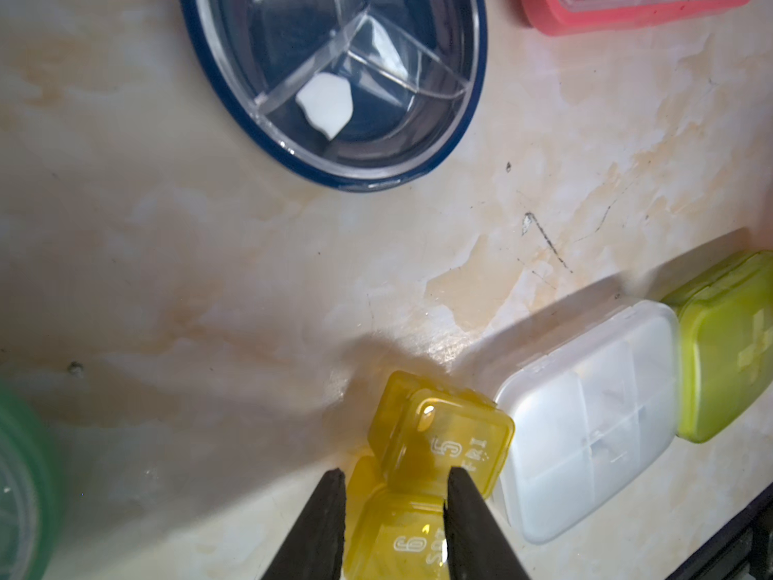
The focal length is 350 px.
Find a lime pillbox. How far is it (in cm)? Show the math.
Position in the image: (733, 342)
Endpoints: (724, 260), (742, 412)
Size in pixels = √((742 - 724)² + (412 - 260)²) = 153 px
True size ≈ 7.4 cm
Distance = focal length × true size / size in pixels = 350 × 7.4 / 153 = 16.9 cm
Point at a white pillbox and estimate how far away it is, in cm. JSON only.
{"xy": [583, 422], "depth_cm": 13.0}
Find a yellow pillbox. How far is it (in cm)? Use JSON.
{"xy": [397, 550], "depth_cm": 9.9}
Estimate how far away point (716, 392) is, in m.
0.16
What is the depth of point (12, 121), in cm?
7.2
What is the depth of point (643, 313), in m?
0.14
